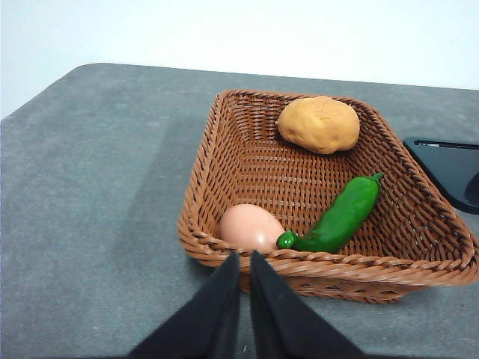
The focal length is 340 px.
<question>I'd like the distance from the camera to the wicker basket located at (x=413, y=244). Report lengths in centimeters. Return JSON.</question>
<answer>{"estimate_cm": 26.0}</answer>
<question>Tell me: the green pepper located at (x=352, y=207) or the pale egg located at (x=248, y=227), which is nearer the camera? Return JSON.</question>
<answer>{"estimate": "pale egg"}</answer>
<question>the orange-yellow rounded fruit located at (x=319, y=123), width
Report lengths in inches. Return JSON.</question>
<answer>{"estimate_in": 3.5}</answer>
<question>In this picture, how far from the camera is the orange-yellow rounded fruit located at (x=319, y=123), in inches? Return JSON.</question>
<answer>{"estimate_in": 14.6}</answer>
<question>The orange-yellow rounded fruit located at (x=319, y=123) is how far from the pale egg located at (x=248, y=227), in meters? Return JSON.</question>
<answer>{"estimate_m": 0.180}</answer>
